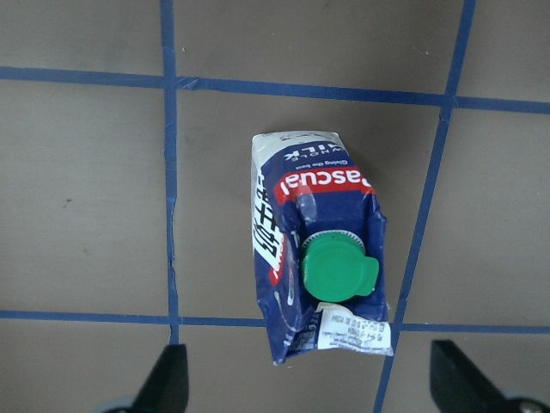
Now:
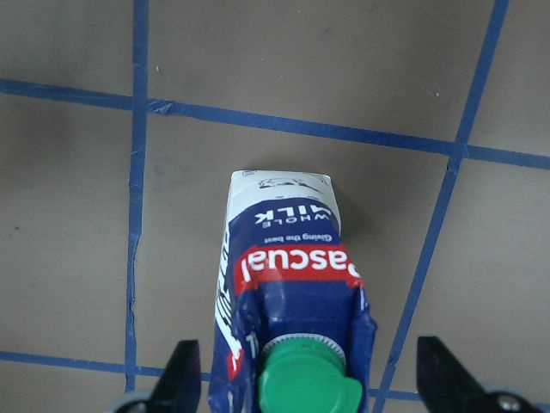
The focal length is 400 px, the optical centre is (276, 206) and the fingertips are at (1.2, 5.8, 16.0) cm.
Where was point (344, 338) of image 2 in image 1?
[362, 231]
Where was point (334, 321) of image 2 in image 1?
[354, 219]
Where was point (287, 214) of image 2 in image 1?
[310, 151]
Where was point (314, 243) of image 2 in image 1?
[334, 166]
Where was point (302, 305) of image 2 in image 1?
[329, 209]
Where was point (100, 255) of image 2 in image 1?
[142, 220]
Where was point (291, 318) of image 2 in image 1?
[322, 219]
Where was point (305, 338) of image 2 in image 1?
[334, 232]
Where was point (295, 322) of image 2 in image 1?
[325, 221]
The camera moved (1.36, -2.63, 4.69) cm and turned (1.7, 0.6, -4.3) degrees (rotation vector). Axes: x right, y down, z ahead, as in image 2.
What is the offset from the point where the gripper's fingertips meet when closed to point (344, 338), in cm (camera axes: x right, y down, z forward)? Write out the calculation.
In image 1: (362, 231)
Lens distortion: small
Corrected for the turn = (362, 231) rotated by (-1.7, -0.6, 4.3) degrees = (355, 249)
Disparity in y = 249 - 338 = -89 px
Pixels from centre = 249 - 206 = 43 px
Depth = (focal length * move down - pixels from centre * move ahead) / disparity = (400 * (-2.63) - 43 * 4.69) / (-89) = (-1052 - 201.67) / (-89) = -1253.67 / (-89) = 14.1 cm
Right of the camera = (x - centre x) * depth / focal length = (344 - 276) * 14.1 / 400 = 2.4 cm
Down from the camera = (y - centre y) * depth / focal length = (338 - 206) * 14.1 / 400 = 4.7 cm
Offset = (right, down, depth) - fingertips = (2.4, 4.7, 14.1) - (1.2, 5.8, 16.0) = (1.2, -1.1, -1.9) cm
If I closed now, would that point be between the fingertips? maybe
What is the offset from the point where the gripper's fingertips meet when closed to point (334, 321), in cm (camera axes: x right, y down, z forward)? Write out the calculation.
In image 1: (354, 219)
Lens distortion: small
Corrected for the turn = (354, 219) rotated by (-1.7, -0.6, 4.3) degrees = (348, 237)
Disparity in y = 237 - 321 = -84 px
Pixels from centre = 237 - 206 = 31 px
Depth = (focal length * move down - pixels from centre * move ahead) / disparity = (400 * (-2.63) - 31 * 4.69) / (-84) = (-1052 - 145.39) / (-84) = -1197.39 / (-84) = 14.3 cm
Right of the camera = (x - centre x) * depth / focal length = (334 - 276) * 14.3 / 400 = 2.1 cm
Down from the camera = (y - centre y) * depth / focal length = (321 - 206) * 14.3 / 400 = 4.1 cm
Offset = (right, down, depth) - fingertips = (2.1, 4.1, 14.3) - (1.2, 5.8, 16.0) = (0.9, -1.7, -1.7) cm
If I closed now, would that point be between the fingertips? no
